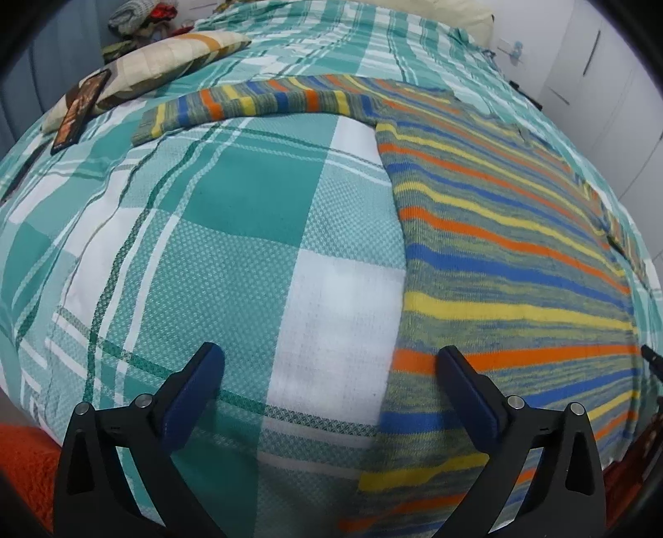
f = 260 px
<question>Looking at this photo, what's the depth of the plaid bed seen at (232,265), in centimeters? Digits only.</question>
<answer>10.9</answer>
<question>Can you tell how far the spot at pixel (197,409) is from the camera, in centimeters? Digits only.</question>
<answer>7.1</answer>
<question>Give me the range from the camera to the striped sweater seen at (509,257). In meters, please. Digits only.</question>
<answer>0.137</answer>
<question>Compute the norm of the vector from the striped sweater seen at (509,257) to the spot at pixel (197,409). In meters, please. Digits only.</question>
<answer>0.186</answer>
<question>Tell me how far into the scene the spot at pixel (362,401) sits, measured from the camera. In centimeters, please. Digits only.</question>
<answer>9.3</answer>
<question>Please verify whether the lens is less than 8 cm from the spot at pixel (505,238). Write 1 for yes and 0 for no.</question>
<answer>0</answer>
